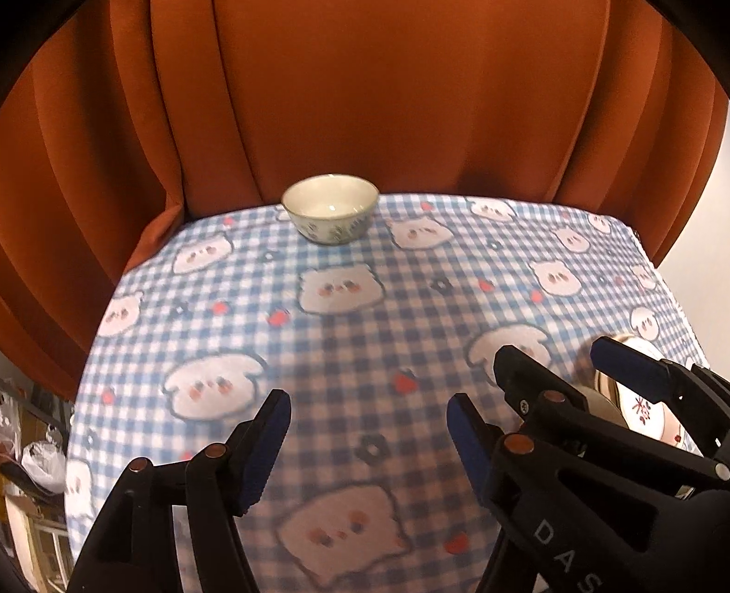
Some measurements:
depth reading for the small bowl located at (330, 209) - 0.398 metres
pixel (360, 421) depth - 0.234 metres
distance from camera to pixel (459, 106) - 0.356 metres
